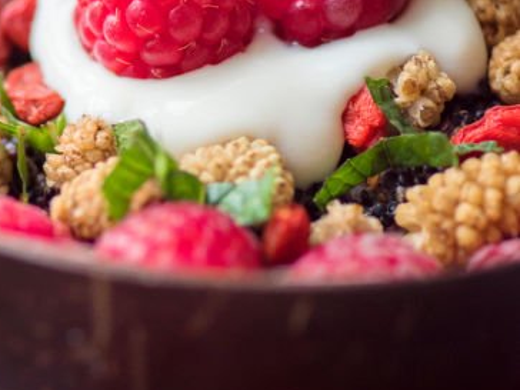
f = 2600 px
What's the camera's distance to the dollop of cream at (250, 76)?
0.294 m, roughly.
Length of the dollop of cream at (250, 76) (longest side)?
It's 0.051 m long.
